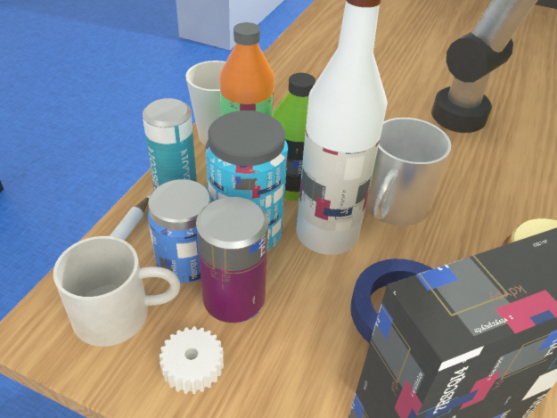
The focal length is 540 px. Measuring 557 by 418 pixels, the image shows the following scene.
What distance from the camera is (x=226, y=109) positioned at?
65.5 cm

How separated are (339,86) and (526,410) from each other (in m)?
0.33

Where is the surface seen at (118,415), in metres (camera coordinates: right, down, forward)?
(-0.143, 0.184, 0.484)

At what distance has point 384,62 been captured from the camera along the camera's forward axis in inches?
37.70

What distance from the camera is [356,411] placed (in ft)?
1.52

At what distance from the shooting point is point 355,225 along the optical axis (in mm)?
610

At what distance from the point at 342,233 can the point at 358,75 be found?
7.54 inches

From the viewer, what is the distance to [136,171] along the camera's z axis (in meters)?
2.15

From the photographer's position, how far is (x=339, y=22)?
1064mm

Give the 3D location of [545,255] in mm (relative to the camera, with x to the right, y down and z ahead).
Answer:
(183, 32, 376)

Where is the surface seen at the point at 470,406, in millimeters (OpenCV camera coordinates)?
(139, 143, 397)

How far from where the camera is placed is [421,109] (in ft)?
2.81

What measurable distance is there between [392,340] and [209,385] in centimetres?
21.0

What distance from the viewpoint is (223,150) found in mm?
525

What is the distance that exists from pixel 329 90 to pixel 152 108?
20.7 cm

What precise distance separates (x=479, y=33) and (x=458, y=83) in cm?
7.9

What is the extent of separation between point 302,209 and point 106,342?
0.25 metres

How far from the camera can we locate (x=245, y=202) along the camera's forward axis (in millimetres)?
511
